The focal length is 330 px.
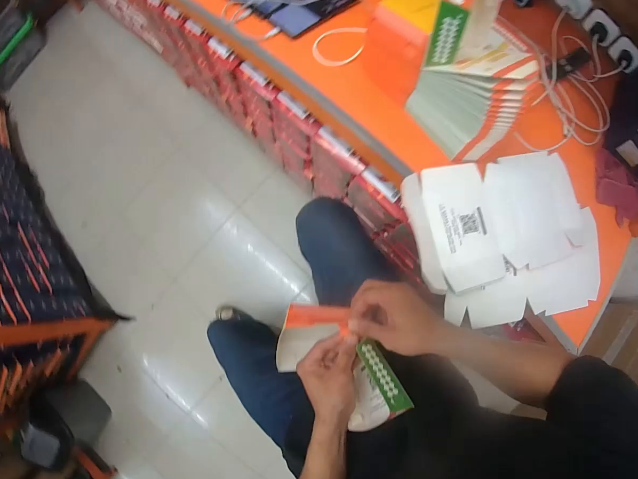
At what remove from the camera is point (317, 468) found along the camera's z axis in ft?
1.159

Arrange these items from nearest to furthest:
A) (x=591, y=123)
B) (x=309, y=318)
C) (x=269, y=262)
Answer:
(x=309, y=318), (x=591, y=123), (x=269, y=262)

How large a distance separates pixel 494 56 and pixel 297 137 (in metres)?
0.452

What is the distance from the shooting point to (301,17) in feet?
1.574

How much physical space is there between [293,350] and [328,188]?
45.9 centimetres

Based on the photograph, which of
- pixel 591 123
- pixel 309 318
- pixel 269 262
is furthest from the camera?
pixel 269 262

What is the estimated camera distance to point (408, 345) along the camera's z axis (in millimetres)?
343

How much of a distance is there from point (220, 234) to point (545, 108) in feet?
3.918

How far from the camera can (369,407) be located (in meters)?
0.419

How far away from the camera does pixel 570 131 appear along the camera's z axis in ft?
1.508

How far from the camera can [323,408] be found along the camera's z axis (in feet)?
1.230

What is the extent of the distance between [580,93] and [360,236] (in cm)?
57.3

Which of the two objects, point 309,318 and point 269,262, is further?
point 269,262

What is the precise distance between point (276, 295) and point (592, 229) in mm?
1078

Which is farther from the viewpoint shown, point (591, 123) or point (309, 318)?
point (591, 123)

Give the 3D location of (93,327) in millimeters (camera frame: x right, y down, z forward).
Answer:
(-942, 362, 1090)

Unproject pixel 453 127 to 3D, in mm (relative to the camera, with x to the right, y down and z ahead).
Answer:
(178, -151, 392)

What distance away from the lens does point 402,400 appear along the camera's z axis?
13.57 inches

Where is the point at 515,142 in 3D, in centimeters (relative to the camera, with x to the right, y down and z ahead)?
(31.7, -15.9, 44.7)

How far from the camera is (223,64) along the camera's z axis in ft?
2.160

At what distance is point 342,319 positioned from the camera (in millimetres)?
403

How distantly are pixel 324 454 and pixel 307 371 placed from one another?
117 mm

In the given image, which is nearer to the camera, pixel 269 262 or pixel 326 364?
pixel 326 364
